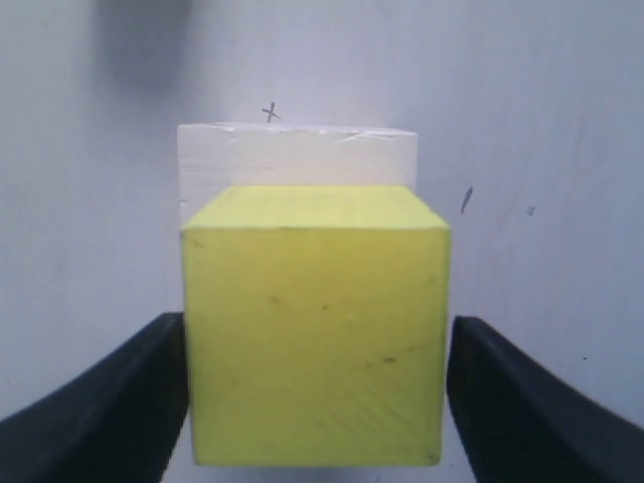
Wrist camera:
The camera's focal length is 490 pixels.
camera range to pixel <268, 289>: 0.109 metres
depth of pixel <172, 181>: 0.248 metres
farther target (pixel <552, 442>, pixel <562, 164>): pixel <562, 164>
nearer item, pixel <438, 289> vs pixel <492, 203>: pixel <438, 289>
pixel <604, 406> range from camera: 0.269 metres
3D dist pixel <552, 442> to pixel <268, 289>: 0.060 metres
